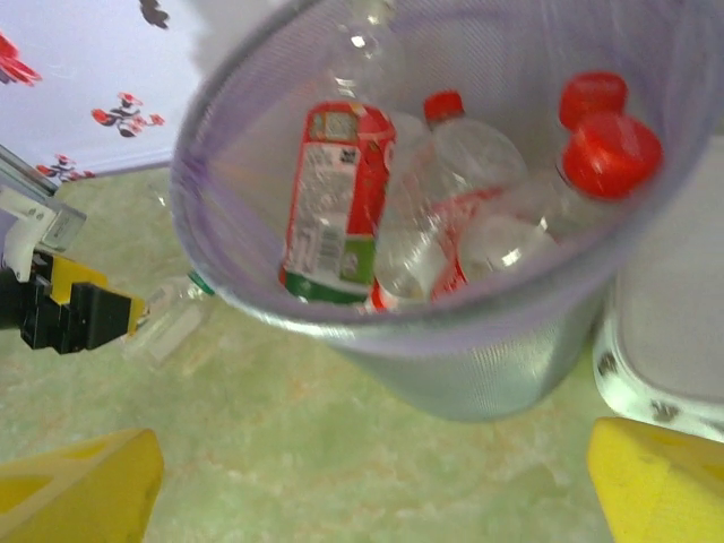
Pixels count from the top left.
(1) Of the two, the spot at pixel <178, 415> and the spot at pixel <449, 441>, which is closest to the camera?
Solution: The spot at pixel <449, 441>
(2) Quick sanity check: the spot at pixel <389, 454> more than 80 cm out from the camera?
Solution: No
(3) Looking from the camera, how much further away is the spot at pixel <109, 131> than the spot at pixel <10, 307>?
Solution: Around 32.4 cm
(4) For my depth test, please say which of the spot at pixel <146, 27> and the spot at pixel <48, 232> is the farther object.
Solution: The spot at pixel <146, 27>
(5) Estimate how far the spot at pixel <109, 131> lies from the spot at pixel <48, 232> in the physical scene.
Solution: Around 39.3 cm
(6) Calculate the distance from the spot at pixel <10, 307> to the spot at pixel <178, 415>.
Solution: Around 19.9 cm
